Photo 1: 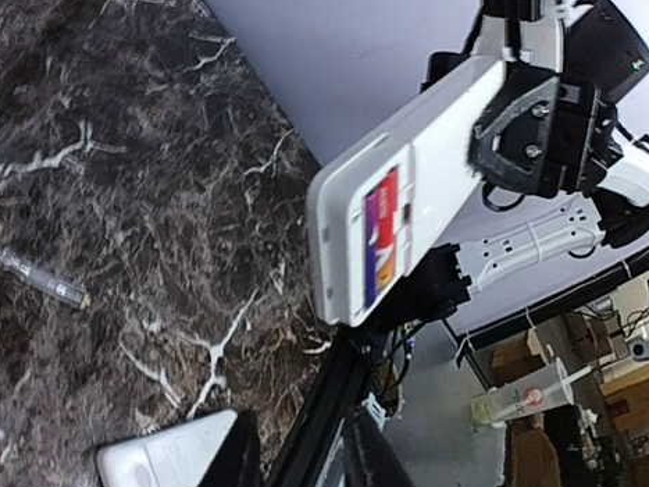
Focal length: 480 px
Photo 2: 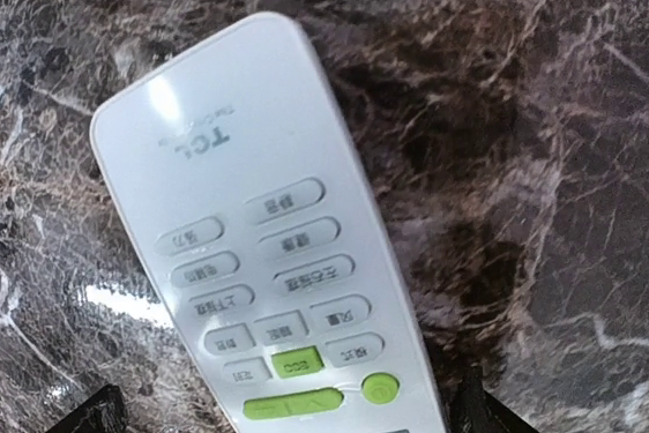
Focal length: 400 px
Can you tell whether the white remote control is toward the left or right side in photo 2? left
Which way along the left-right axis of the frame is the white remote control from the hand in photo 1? left
